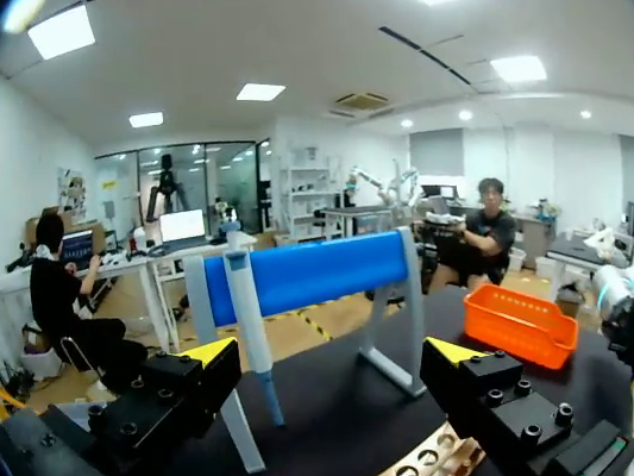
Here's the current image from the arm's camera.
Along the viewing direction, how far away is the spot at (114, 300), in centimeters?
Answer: 233.4 cm.
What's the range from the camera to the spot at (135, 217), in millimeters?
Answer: 4518 mm.
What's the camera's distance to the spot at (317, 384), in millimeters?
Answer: 393 mm.
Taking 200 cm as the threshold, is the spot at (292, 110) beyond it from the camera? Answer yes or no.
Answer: Yes.
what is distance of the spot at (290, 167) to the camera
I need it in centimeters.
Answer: 452.7 cm.
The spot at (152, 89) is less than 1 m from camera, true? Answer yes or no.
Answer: No.
